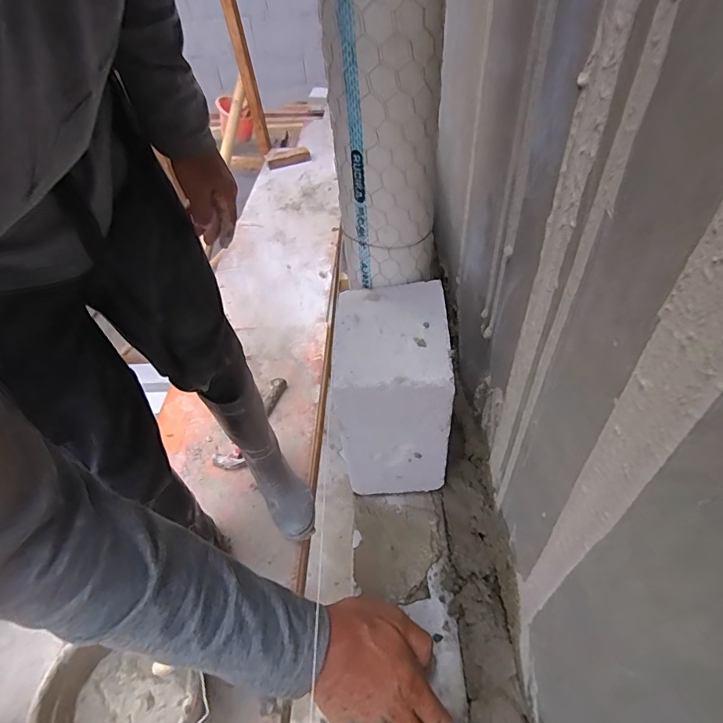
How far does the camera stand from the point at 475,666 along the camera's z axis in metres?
0.387

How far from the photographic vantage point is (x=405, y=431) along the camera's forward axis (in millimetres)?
399

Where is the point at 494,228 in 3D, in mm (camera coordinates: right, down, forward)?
(116, -116, 383)

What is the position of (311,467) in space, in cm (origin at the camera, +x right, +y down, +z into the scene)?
(-12.2, 26.1, 108.8)

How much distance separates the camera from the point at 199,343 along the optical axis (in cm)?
64.8

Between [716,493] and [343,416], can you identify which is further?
[343,416]

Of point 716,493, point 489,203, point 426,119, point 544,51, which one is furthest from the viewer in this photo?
point 489,203

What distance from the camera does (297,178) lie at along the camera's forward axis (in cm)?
221.0

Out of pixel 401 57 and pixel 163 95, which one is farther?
pixel 163 95

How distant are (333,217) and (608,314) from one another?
186.8 centimetres

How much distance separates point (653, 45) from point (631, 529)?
7.25 inches

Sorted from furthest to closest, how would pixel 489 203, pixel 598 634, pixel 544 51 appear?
pixel 489 203
pixel 544 51
pixel 598 634

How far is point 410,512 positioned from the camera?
482 millimetres

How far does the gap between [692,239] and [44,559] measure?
1.096 feet

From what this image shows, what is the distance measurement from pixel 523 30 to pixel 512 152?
73mm

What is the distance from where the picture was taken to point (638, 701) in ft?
0.608

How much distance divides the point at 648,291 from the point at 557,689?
0.860 feet

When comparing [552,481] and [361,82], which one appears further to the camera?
[361,82]

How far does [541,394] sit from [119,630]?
29.6 cm

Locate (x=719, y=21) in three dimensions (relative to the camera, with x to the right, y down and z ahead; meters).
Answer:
(0.102, -0.097, 0.126)

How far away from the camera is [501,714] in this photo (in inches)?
14.00

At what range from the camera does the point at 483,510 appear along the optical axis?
44.7 cm

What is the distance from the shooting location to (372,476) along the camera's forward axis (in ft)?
1.510
